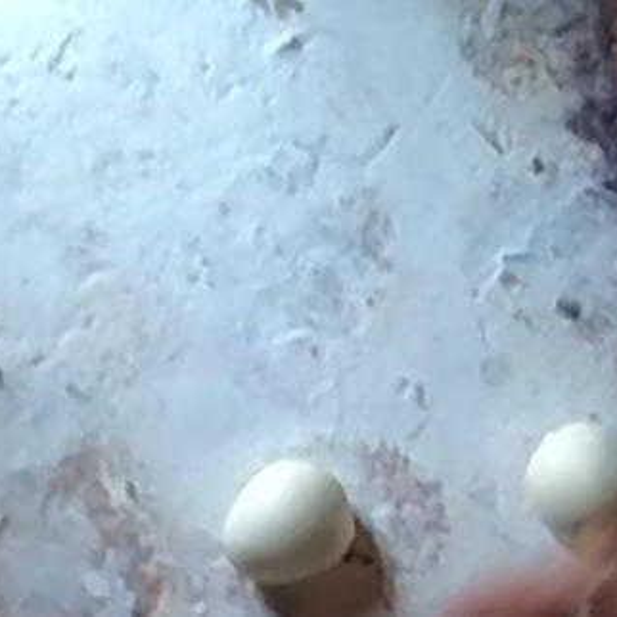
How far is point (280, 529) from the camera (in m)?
0.388
